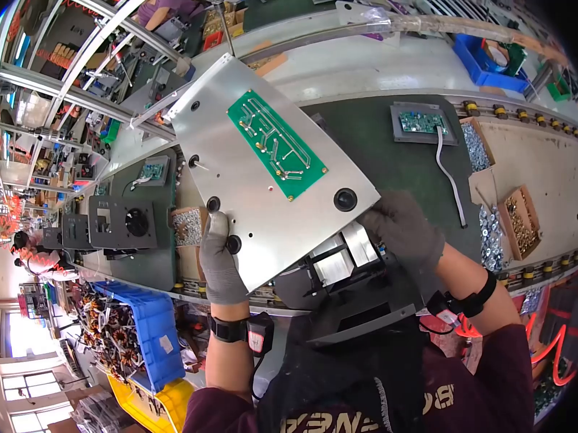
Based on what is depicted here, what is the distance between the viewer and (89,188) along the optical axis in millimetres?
1121

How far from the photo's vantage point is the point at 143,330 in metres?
0.604

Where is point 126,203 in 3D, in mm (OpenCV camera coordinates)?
(-640, -57, 709)

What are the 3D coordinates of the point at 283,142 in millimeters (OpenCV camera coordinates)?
(-6, -97, 282)

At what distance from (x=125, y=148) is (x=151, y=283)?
0.813 metres

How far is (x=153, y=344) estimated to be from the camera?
0.617 meters

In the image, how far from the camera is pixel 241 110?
327mm

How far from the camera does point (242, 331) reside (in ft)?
0.933

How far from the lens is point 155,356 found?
604 millimetres

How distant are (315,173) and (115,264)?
1.252m

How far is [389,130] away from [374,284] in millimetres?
418

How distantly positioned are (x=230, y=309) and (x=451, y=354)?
676 millimetres

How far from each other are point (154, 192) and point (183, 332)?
847 mm

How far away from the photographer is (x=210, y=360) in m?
0.279

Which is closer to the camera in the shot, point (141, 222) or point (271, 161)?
point (271, 161)

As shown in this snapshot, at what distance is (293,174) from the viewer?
27.1 cm

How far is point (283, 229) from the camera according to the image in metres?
0.801

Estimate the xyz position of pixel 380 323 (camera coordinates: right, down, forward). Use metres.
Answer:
(0.113, 0.128, 0.231)

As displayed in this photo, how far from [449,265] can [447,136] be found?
460 millimetres

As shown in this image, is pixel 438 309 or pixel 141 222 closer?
pixel 438 309
